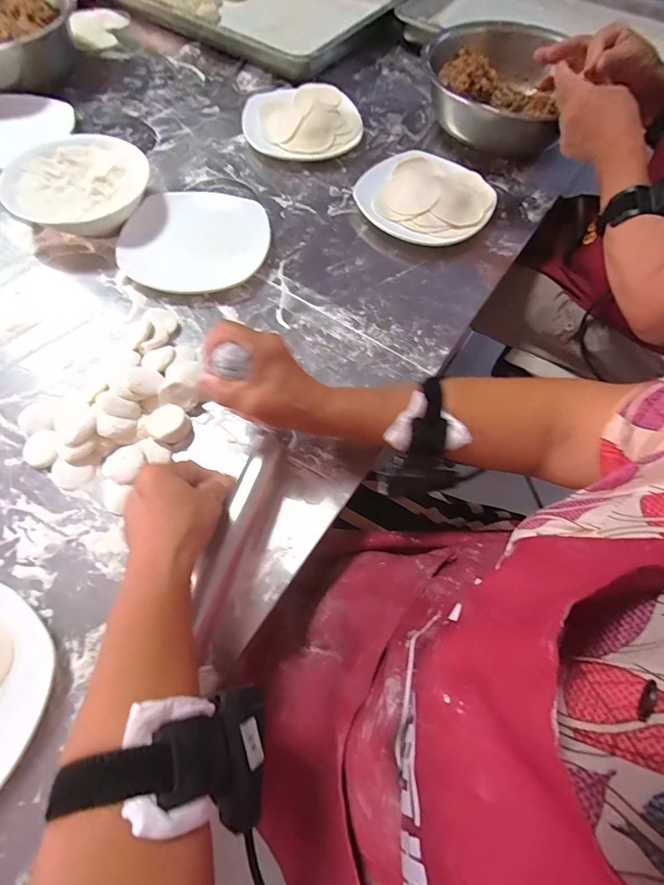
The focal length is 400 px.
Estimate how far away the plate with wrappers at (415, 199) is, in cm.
56.9
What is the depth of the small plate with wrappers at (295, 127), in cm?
62.9
